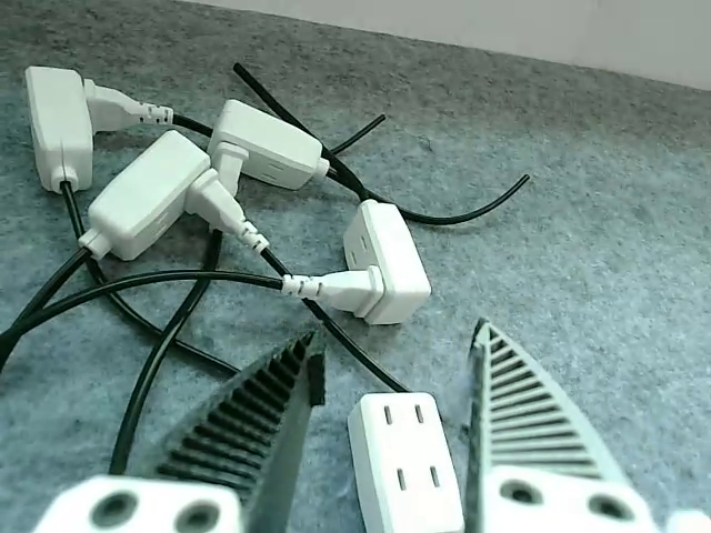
From the camera's viewpoint, the farther of the point at (x=180, y=330) and the point at (x=18, y=27) is the point at (x=18, y=27).
Measured from the camera, the closer of the point at (x=559, y=503) and the point at (x=673, y=228) is the point at (x=559, y=503).
Comparing how far the point at (x=357, y=123) and the point at (x=171, y=362) are from the camera, the nearer is the point at (x=171, y=362).
The distance of the point at (x=559, y=503) from the point at (x=18, y=27) is about 44.4 cm.
The distance between the lens and the point at (x=596, y=343) is 32.1 cm.
The estimated distance from the point at (x=357, y=123) to the point at (x=171, y=362) is 24.3 cm.
The distance of the point at (x=180, y=330) from the point at (x=673, y=228) is about 41.0 cm.
